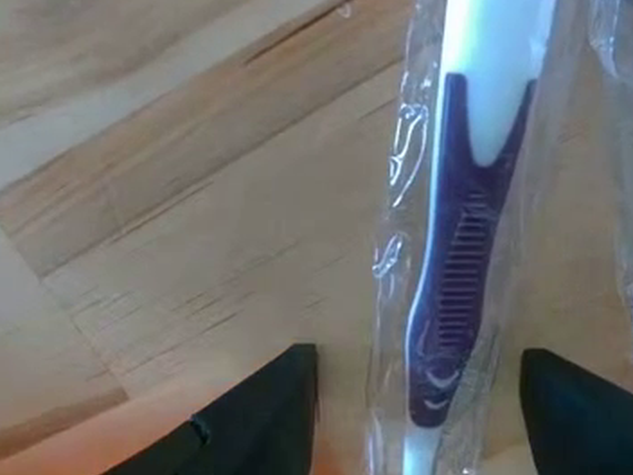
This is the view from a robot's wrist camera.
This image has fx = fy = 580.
Pixel (196,425) appears at a camera distance of 7 centimeters.
Pixel (574,333) appears at a camera distance of 10 centimeters.
Pixel (292,315) appears at a camera distance of 10 centimeters.
Pixel (33,339) appears at a camera distance of 11 centimeters.
Pixel (285,90) appears at a camera distance of 9 centimeters.
Pixel (594,259) appears at a camera distance of 10 centimeters.
